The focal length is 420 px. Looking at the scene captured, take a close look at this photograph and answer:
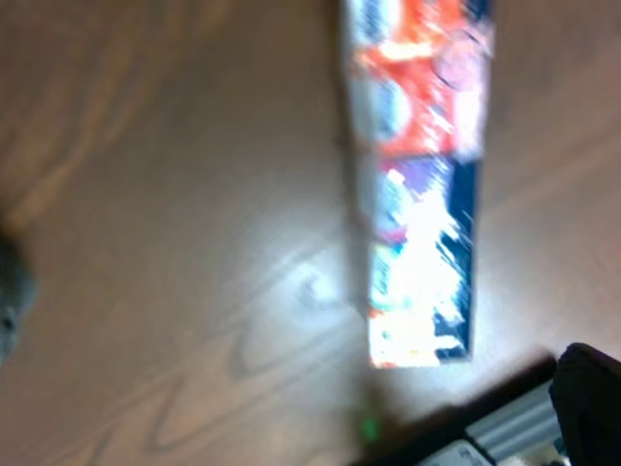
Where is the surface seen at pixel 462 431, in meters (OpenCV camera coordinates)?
(0.145, 0.189, 0.401)

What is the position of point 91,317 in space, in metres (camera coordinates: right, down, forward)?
(-0.191, 0.074, 0.359)

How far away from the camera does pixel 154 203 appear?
0.317 meters

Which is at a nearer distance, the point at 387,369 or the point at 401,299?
the point at 401,299

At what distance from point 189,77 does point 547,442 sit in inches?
17.33

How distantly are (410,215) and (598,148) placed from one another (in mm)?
156

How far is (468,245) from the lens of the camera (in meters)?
0.268

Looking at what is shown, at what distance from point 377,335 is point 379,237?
7.8cm

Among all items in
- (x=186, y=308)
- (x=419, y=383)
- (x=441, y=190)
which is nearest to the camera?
(x=441, y=190)

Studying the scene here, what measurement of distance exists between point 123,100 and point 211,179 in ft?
0.263

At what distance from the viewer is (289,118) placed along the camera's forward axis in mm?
291

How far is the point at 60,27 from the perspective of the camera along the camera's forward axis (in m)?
0.268

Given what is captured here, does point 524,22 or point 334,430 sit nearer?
point 524,22

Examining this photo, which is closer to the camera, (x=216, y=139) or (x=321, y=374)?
(x=216, y=139)

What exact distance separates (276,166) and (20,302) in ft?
0.726

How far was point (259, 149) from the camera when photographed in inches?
11.82

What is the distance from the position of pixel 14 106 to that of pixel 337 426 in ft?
1.256

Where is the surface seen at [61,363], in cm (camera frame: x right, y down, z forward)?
(-23.0, 12.0, 38.0)

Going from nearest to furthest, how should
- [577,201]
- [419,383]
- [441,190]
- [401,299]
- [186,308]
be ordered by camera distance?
[441,190] → [401,299] → [577,201] → [186,308] → [419,383]

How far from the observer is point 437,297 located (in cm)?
28.3

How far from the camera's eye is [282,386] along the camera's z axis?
389 millimetres

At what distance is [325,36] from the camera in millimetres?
270

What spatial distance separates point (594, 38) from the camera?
0.888 feet
